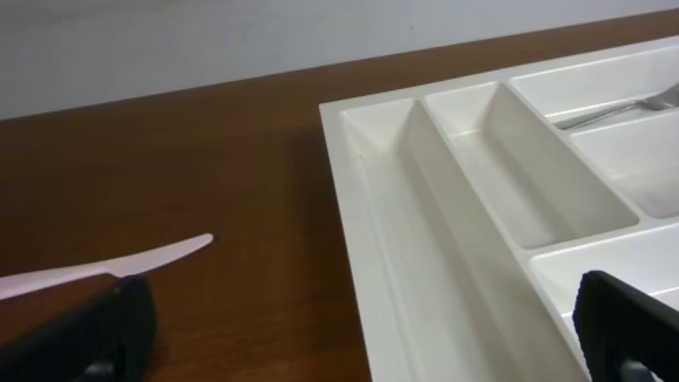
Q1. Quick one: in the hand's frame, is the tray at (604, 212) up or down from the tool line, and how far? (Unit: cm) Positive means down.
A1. 9.6

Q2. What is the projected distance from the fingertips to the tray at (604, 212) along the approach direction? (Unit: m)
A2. 0.167

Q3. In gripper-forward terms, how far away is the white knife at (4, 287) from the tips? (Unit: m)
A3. 0.181

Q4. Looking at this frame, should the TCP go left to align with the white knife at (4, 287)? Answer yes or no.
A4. Yes

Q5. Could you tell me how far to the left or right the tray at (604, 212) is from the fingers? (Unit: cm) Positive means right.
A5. 15.3

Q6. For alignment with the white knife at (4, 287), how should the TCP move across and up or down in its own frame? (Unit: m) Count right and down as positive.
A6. (-0.278, 0.178)

